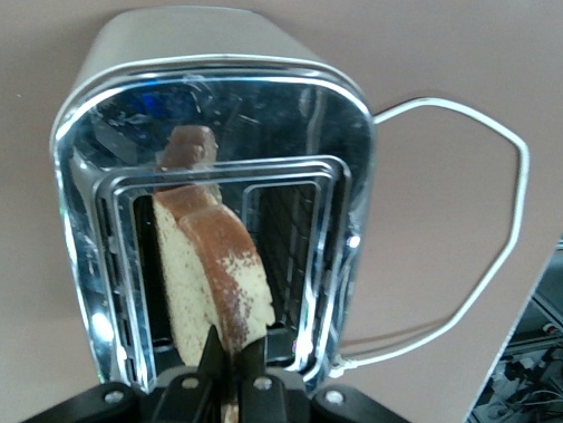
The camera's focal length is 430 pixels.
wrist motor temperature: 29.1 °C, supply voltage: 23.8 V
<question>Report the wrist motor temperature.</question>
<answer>29.1 °C</answer>
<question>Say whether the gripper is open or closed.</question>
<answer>The gripper is closed, with its fingers on the bread.</answer>
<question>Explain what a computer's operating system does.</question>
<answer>It manages the computer's hardware and lets other programs run on it.</answer>
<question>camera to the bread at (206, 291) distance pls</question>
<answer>15 centimeters.</answer>
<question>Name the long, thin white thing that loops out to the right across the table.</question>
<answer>It is a white cord.</answer>
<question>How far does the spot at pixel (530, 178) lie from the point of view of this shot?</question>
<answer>50 centimeters.</answer>
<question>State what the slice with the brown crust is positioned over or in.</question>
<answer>a slot of the toaster</answer>
